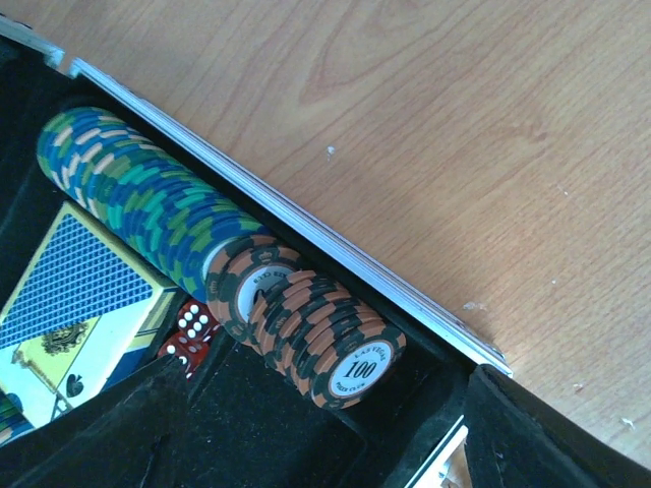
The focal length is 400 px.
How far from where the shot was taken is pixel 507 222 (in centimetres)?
15.1

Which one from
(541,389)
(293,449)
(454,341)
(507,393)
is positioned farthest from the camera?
(293,449)

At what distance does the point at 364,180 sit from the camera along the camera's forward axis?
165 millimetres

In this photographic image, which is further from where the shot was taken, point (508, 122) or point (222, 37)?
point (222, 37)

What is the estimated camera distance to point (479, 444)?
87 millimetres

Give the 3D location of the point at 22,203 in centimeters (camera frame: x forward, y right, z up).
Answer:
(17.6, -13.6, 1.7)

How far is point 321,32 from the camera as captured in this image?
0.558ft

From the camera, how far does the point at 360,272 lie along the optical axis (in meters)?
0.14

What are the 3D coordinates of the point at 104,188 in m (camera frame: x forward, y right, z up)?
(0.149, -0.083, 0.020)

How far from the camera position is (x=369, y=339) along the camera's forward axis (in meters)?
0.13

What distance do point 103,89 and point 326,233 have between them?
112 mm

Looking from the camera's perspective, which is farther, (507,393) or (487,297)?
(487,297)

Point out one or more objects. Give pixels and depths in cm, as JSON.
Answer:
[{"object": "card box", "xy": [71, 305], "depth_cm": 17.1}]

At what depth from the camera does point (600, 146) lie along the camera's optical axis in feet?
0.47

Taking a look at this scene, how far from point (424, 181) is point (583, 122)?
0.196ft

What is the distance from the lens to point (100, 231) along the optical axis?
0.554 feet

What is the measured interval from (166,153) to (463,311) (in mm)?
134

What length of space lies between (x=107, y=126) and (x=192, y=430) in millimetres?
136
